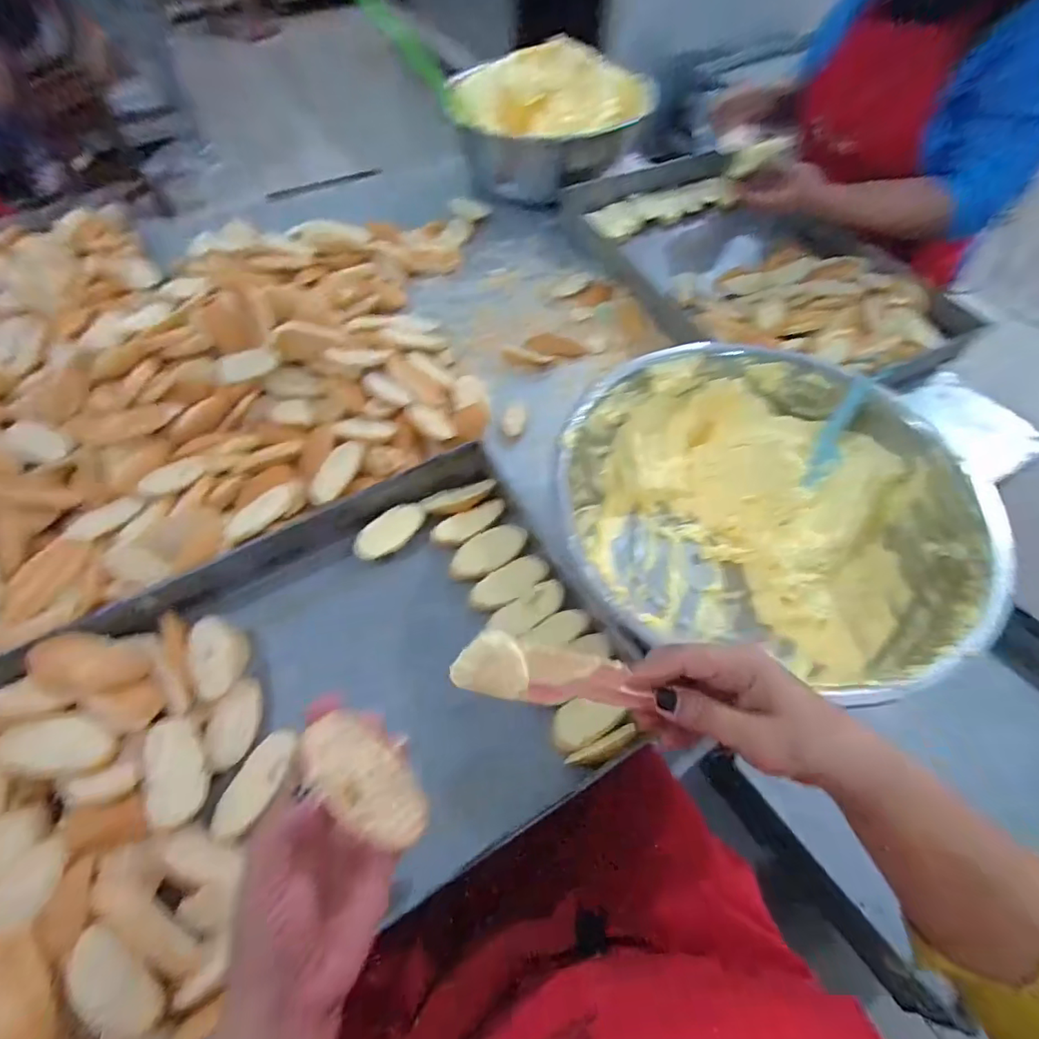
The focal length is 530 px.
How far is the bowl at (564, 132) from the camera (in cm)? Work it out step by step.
Endpoints: (464, 158), (652, 82)
True size: about 36.6 cm
Size in the image = sqrt((652 - 464)^2 + (158 - 82)^2) = 203 px
Distance from the camera = focal length * true size / size in the image = 530 * 36.6 / 203 = 95.6 cm
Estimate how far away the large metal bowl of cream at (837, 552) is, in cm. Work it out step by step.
Endpoints: (563, 529), (1012, 529)
True size: about 46.5 cm
Size in the image = 1012 - 563 = 449 px
Distance from the camera = focal length * true size / size in the image = 530 * 46.5 / 449 = 54.9 cm
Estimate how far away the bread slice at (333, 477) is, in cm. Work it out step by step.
Endpoints: (359, 442), (313, 505)
True size: about 9.0 cm
Size in the image = sqrt((359 - 313)^2 + (505 - 442)^2) = 78 px
Distance from the camera = focal length * true size / size in the image = 530 * 9.0 / 78 = 61.2 cm
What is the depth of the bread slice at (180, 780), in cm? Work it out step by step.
Endpoints: (175, 716), (175, 828)
True size: about 9.6 cm
Size in the image = 828 - 716 = 112 px
Distance from the camera = focal length * true size / size in the image = 530 * 9.6 / 112 = 45.4 cm
